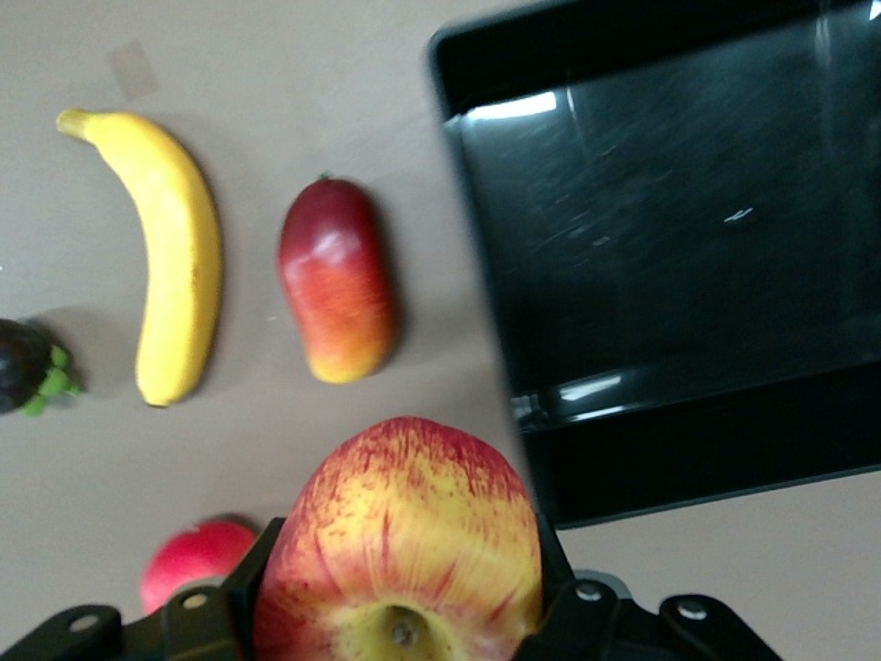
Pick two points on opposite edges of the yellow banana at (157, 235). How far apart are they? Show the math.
Real span ≈ 16.5 cm
Endpoints: (119, 112), (200, 373)
Span in the image = sqrt((200 - 119)^2 + (373 - 112)^2) = 273 px
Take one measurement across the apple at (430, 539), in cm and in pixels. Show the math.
Real span ≈ 5.9 cm
Endpoints: (278, 539), (537, 539)
Span in the image = 537 - 278 = 259 px
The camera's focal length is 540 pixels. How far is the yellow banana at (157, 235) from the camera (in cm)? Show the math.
Distance = focal length * real span / span in the image = 540 * 16.5 / 273 = 32.6 cm
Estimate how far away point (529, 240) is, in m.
0.331
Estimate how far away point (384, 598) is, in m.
0.110
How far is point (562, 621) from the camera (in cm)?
10.0
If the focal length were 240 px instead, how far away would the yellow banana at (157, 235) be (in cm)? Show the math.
Distance = focal length * real span / span in the image = 240 * 16.5 / 273 = 14.5 cm
